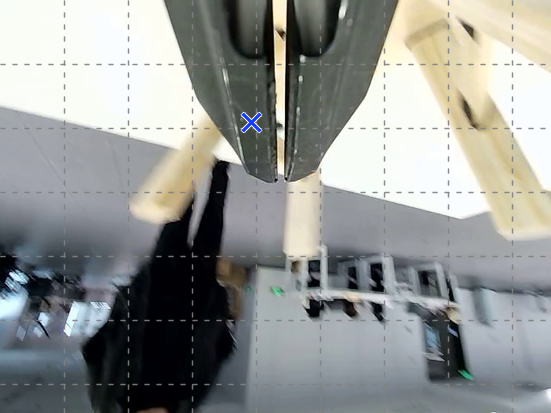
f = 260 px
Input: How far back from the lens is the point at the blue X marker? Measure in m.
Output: 0.06
